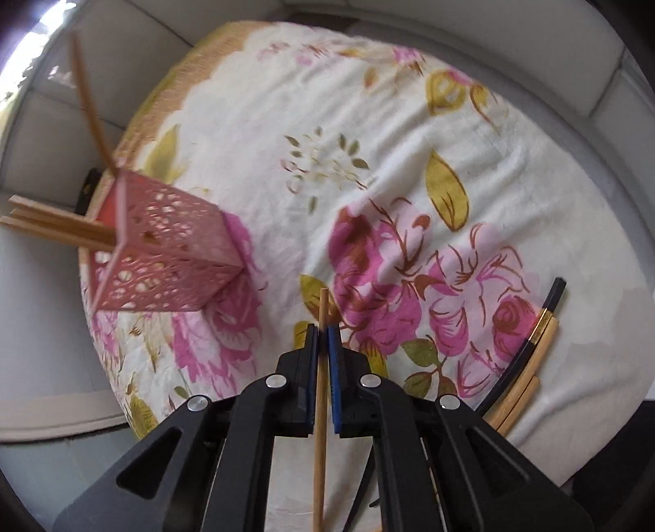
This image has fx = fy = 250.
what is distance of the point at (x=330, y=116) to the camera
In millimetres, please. Depth: 168 millimetres.
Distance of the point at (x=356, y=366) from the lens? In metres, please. Somewhere near 0.090 metres.
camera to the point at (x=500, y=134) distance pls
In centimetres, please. It's roughly 11.6 centimetres from the lens.
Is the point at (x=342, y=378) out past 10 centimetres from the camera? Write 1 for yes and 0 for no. 0
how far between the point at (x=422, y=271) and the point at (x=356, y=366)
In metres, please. It comes to 0.071 metres.
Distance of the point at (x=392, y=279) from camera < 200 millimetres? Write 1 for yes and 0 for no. 1
